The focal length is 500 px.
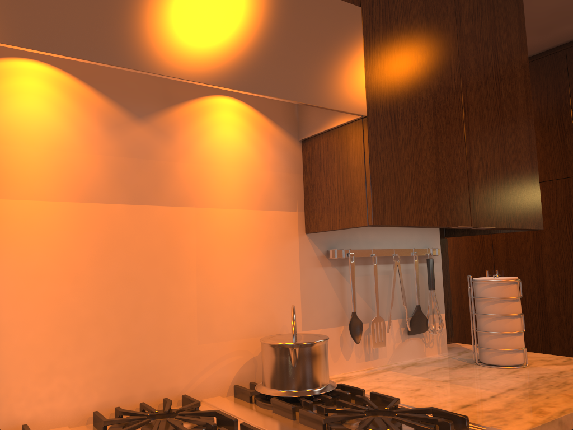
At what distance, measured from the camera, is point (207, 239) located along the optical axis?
1.40m

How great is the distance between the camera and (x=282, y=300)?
4.99 ft

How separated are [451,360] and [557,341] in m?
1.68

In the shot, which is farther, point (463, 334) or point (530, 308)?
point (463, 334)

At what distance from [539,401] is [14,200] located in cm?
135

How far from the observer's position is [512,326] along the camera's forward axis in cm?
163

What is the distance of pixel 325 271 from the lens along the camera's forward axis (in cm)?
163

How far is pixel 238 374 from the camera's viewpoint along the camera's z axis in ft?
4.62

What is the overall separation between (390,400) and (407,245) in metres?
0.77

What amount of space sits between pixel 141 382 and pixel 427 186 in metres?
0.97

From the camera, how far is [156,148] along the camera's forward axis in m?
1.34

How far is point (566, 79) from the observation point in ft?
9.97

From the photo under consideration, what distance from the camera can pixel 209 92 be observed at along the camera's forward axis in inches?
57.2

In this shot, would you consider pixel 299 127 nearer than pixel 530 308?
Yes

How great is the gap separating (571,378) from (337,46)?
1172 mm

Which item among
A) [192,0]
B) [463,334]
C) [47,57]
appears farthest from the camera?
[463,334]

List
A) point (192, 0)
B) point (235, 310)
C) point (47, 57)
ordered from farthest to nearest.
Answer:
point (235, 310)
point (47, 57)
point (192, 0)

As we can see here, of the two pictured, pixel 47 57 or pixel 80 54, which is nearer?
pixel 80 54

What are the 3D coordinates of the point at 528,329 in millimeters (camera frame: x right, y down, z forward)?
(1554, 735, 3187)

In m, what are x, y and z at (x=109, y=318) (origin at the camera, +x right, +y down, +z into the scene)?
(-0.44, 0.25, 1.23)

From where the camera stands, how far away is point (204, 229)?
1.40m

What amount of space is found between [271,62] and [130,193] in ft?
1.61

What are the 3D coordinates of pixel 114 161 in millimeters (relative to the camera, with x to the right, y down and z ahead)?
(-440, -137, 1274)
